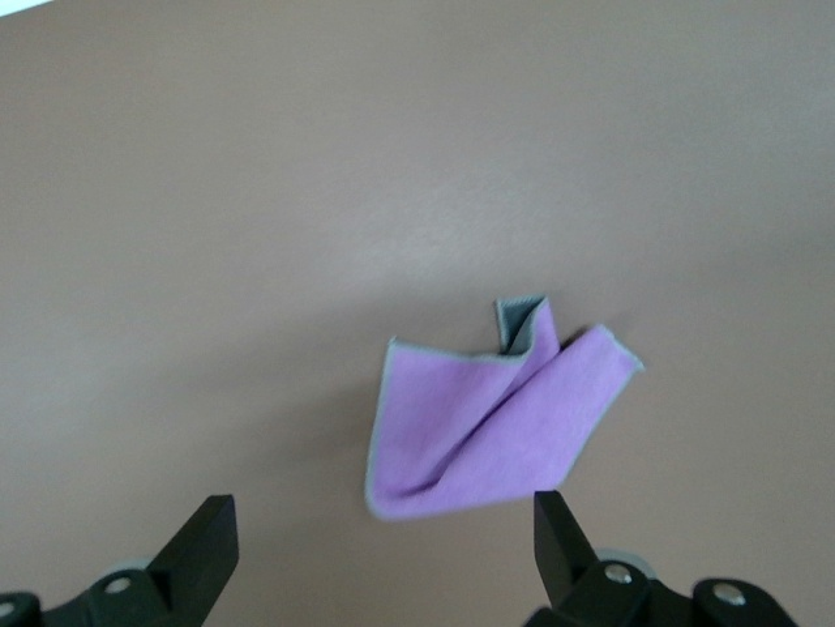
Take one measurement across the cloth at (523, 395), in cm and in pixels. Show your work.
Actual span ~ 21.9 cm
Endpoints: (374, 426), (631, 374)
Apparent span = sqrt((631 - 374)**2 + (426 - 374)**2) = 262 px
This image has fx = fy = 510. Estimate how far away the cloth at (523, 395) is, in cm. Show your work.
Depth = focal length * actual span / apparent span = 510 * 21.9 / 262 = 42.6 cm
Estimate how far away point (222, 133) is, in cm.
40.5
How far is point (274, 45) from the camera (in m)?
0.401
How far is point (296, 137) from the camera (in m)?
0.406
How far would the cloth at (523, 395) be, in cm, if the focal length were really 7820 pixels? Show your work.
Depth = focal length * actual span / apparent span = 7820 * 21.9 / 262 = 653.7 cm
